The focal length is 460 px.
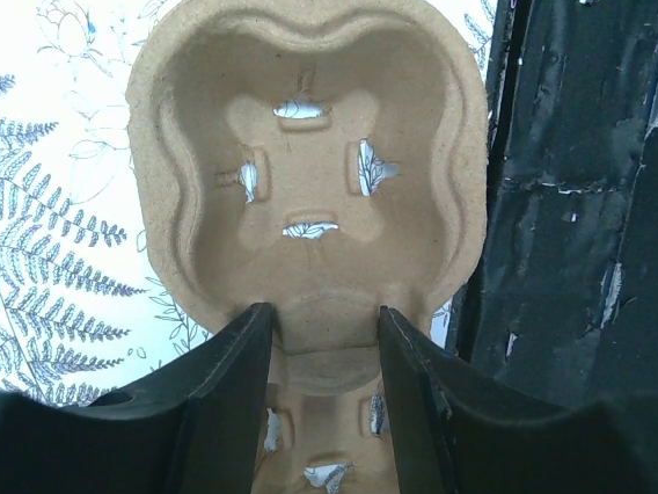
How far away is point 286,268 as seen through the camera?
0.533 ft

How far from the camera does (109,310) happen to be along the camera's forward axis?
0.578ft

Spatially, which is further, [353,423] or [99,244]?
[353,423]

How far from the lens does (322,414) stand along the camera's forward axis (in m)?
0.197

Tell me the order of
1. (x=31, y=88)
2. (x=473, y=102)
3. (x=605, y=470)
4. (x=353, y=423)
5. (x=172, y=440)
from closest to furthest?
(x=605, y=470) < (x=172, y=440) < (x=473, y=102) < (x=31, y=88) < (x=353, y=423)

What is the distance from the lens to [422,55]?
0.450ft

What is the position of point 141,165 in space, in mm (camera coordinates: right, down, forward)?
(-55, -24, 134)

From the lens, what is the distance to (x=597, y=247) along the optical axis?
204 mm

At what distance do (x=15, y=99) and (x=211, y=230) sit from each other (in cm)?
8.4

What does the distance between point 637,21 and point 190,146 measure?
0.186m

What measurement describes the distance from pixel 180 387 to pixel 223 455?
0.015m

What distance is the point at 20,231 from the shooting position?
166mm

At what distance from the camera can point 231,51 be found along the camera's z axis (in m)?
0.139

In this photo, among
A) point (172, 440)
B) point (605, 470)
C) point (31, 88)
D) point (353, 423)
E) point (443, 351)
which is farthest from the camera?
point (353, 423)

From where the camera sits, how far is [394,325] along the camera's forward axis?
121 mm

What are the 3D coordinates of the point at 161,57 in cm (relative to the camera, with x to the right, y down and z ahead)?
(-4.6, -5.2, 12.7)

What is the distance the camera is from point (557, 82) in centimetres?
18.9

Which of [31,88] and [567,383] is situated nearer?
[31,88]

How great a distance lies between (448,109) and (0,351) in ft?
0.611

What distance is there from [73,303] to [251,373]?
10.2 cm

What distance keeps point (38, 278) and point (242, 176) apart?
0.086 m

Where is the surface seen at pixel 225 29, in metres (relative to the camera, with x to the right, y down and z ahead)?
(-0.029, -0.061, 0.130)

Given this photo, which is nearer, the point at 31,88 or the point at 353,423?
the point at 31,88
